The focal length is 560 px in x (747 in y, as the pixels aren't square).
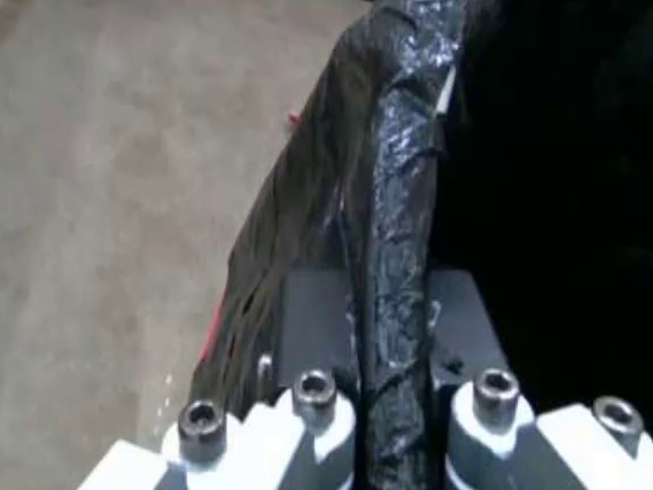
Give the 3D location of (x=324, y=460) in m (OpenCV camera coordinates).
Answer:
(0.000, 0.024, 0.083)

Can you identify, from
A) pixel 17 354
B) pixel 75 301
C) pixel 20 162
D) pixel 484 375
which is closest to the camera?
pixel 484 375

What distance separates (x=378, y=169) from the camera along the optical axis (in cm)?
10.5

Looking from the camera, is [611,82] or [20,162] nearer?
[611,82]

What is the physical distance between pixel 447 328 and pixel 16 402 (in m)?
0.570

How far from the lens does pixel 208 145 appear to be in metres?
0.968

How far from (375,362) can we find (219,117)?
991 millimetres

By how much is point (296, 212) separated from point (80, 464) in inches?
18.88

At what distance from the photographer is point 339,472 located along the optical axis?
85 millimetres

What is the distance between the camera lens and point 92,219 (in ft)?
2.482

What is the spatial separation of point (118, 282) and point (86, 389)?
13.6 cm

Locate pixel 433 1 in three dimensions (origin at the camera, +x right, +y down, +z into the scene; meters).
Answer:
(0.023, -0.040, 0.123)

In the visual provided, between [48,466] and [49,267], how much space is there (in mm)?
222

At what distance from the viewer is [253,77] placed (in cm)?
119.4

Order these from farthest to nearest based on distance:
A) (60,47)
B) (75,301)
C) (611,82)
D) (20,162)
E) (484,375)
(60,47), (20,162), (75,301), (611,82), (484,375)

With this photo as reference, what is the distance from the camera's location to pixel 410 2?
0.123 metres

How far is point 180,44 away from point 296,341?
3.897 feet

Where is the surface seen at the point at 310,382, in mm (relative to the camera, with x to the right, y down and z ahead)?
(-3, 17, 90)

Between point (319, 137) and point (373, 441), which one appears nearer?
point (373, 441)

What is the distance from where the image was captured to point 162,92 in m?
1.034

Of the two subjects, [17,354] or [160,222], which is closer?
[17,354]

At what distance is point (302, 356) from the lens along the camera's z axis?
97mm

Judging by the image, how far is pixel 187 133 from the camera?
0.973 m
